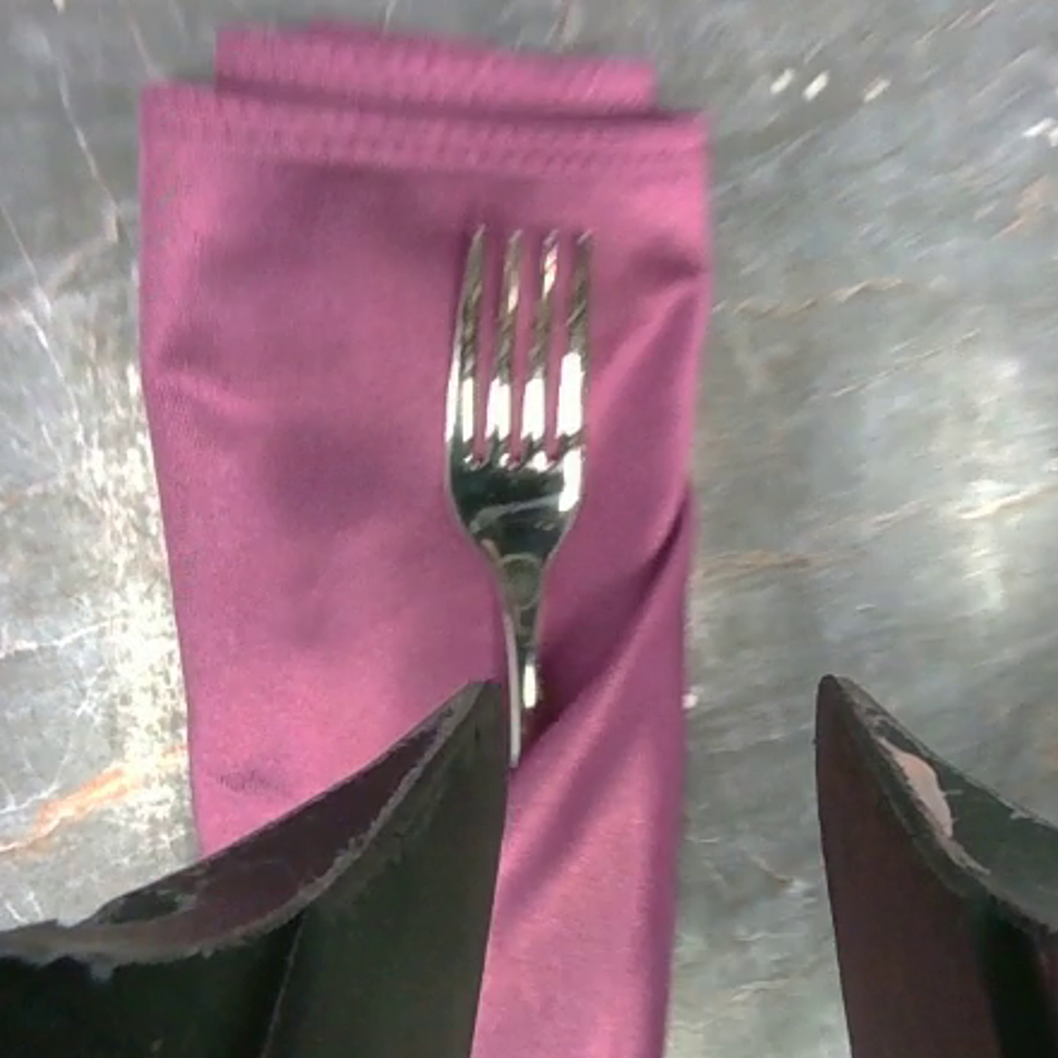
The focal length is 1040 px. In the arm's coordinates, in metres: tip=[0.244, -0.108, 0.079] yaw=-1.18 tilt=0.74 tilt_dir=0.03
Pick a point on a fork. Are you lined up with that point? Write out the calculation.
Fork: pixel (517, 442)
Spot straight below the gripper: (572, 614)
Offset right in the image ~ -0.010 m
Offset up in the image ~ 0.034 m
Image right, in the arm's axes = (cos(yaw), sin(yaw)) = (cos(-1.18), sin(-1.18)) = (0.381, -0.925)
Image up, in the arm's axes = (-sin(yaw), cos(yaw)) = (0.925, 0.381)
Move = offset right * image right + offset up * image up = -0.010 * (0.381, -0.925) + 0.034 * (0.925, 0.381) = (0.028, 0.022) m
Target = tip + move = (0.244, -0.108) + (0.028, 0.022) = (0.272, -0.086) m
Distance to move = sqrt(0.028**2 + 0.022**2) = 0.036 m
Lined up (within 0.02 m)? 0.036 >= 0.02, so no
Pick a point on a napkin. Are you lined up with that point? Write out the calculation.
Napkin: pixel (361, 142)
Spot straight below the gripper: (572, 614)
Offset right in the image ~ -0.035 m
Offset up in the image ~ 0.084 m
Image right, in the arm's axes = (cos(yaw), sin(yaw)) = (cos(-1.18), sin(-1.18)) = (0.381, -0.925)
Image up, in the arm's axes = (-sin(yaw), cos(yaw)) = (0.925, 0.381)
Move = offset right * image right + offset up * image up = -0.035 * (0.381, -0.925) + 0.084 * (0.925, 0.381) = (0.064, 0.064) m
Target = tip + move = (0.244, -0.108) + (0.064, 0.064) = (0.308, -0.044) m
Distance to move = sqrt(0.064**2 + 0.064**2) = 0.091 m
Lined up (within 0.02 m)? 0.091 >= 0.02, so no
